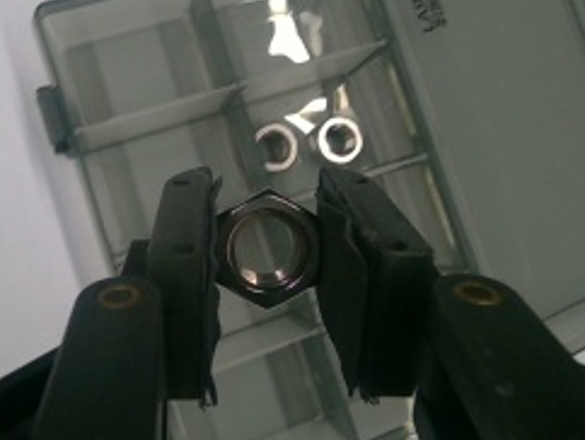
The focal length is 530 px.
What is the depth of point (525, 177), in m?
0.249
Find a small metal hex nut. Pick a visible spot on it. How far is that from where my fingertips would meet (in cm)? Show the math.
Where the fingertips would meet: pixel (260, 216), depth ≈ 11.2 cm
Small metal hex nut: pixel (267, 288), depth ≈ 9.1 cm
Forward = object depth − fingertip depth = 9.1 − 11.2 = -2.1 cm
Right of the fingertips ≈ 0.0 cm
Down from the fingertips ≈ 1.1 cm
Distance = √(forward² + right² + down²) = √((-2.1)² + 0.0² + 1.1²) = 2.4 cm
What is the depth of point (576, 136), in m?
0.254
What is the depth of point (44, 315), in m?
0.219
